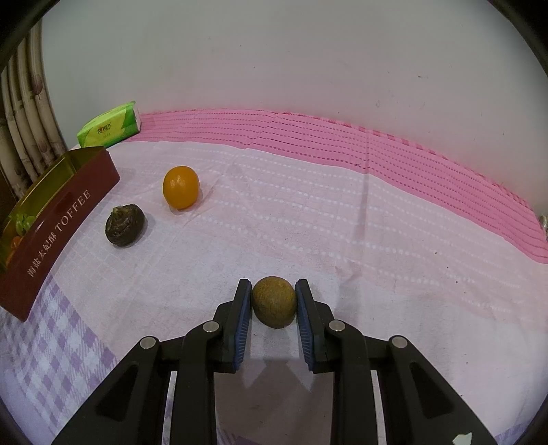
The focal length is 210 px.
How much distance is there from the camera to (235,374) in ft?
0.306

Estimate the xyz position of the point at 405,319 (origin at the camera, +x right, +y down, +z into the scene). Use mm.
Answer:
(85, 56, 107)

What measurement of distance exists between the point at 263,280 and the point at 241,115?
1.017ft

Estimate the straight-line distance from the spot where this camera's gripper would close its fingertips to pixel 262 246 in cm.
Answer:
3.3

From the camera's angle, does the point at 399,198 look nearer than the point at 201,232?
No

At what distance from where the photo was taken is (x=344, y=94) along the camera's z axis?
0.269m

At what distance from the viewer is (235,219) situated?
0.165 metres

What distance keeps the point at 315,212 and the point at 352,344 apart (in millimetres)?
120

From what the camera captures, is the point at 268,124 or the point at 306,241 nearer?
the point at 306,241

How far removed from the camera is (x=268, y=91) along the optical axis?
1.007ft

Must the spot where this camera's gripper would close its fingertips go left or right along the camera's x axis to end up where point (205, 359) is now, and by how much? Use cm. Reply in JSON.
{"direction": "left", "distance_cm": 2.3}

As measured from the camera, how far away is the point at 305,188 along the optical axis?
19.0 centimetres

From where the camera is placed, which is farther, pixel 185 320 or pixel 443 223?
pixel 443 223

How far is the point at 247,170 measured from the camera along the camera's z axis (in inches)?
8.22

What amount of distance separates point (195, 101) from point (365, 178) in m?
0.369

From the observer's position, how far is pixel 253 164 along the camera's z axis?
0.712ft

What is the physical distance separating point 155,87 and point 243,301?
51.3 cm

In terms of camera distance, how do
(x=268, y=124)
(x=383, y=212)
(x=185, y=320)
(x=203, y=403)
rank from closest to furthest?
(x=203, y=403)
(x=185, y=320)
(x=383, y=212)
(x=268, y=124)

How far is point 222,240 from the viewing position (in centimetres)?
15.2

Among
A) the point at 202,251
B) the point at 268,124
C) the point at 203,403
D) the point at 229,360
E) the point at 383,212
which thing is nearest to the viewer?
the point at 203,403

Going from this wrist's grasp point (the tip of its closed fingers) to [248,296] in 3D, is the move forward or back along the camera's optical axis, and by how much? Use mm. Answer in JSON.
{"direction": "back", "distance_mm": 24}

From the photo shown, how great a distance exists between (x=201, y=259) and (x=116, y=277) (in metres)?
0.073

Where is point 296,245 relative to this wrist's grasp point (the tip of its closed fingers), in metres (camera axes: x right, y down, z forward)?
(0.016, -0.027, 0.019)

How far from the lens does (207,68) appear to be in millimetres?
296

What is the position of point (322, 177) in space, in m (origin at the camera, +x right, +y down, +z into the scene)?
(0.049, -0.055, 0.201)

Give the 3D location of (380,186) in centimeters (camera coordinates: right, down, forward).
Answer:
(11.1, -4.7, 19.3)

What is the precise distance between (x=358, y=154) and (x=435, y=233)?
0.133 metres
